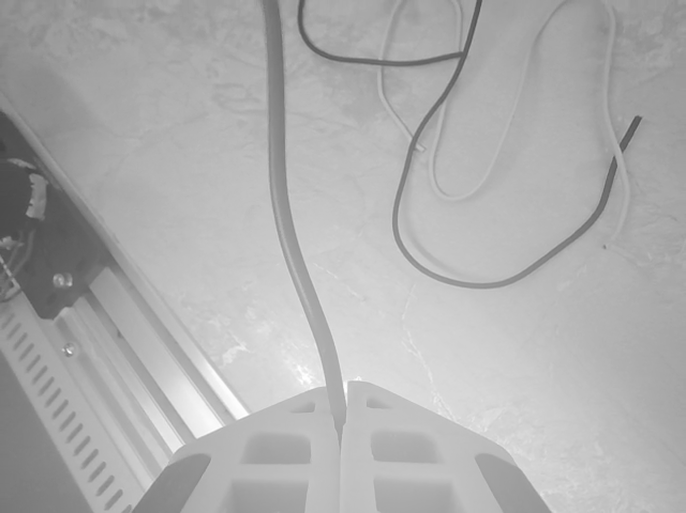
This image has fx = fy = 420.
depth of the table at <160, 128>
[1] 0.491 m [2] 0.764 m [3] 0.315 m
[3] 0.315 m
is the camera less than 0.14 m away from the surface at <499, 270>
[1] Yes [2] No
[2] No
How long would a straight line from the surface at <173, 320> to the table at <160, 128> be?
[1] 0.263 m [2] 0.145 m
[2] 0.145 m
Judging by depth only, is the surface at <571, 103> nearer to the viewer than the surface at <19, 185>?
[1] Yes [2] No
[1] Yes
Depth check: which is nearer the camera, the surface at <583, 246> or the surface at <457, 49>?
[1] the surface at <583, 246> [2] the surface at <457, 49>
[1] the surface at <583, 246>
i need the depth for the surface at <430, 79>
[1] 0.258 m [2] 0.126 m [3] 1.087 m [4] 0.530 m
[1] 0.258 m
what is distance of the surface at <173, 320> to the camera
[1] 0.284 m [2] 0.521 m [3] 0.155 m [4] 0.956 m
[1] 0.284 m
